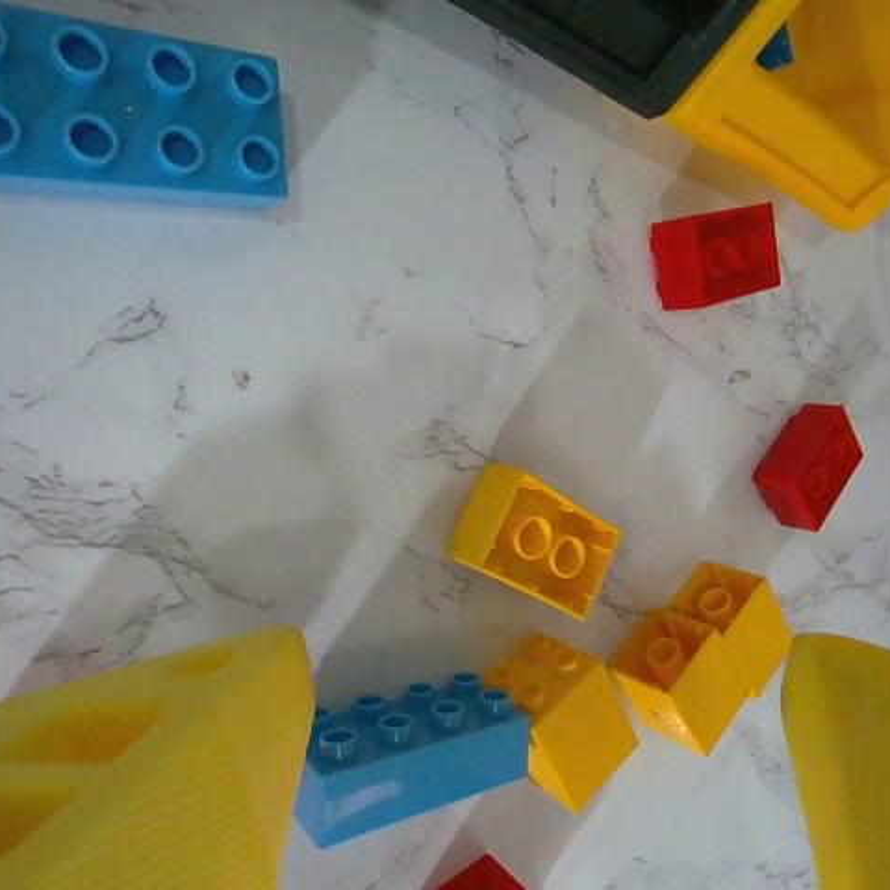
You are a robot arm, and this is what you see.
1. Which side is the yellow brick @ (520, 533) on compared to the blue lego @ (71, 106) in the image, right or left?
right
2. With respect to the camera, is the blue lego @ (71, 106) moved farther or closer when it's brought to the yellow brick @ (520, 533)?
farther
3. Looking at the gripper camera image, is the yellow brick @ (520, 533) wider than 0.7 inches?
yes
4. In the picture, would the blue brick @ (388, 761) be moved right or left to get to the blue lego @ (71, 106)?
left
